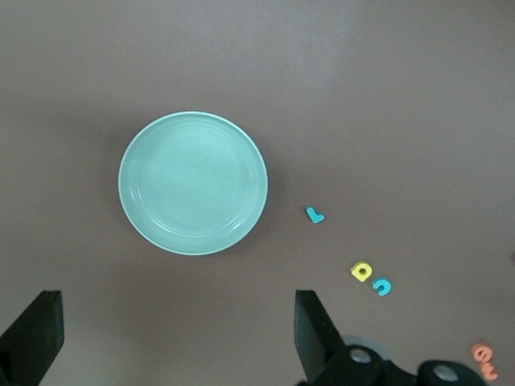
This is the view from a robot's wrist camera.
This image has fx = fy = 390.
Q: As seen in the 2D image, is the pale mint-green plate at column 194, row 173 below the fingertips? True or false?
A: False.
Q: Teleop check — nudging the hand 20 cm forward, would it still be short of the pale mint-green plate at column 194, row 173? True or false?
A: True.
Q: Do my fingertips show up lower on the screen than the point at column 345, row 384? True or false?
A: False.
